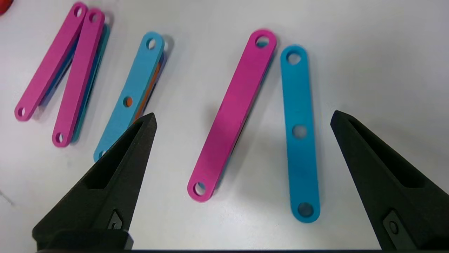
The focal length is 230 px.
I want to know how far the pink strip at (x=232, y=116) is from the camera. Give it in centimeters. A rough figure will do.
Approximately 16 centimeters
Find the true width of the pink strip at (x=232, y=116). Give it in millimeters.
Approximately 21 millimeters
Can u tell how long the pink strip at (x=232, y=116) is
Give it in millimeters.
Approximately 129 millimeters
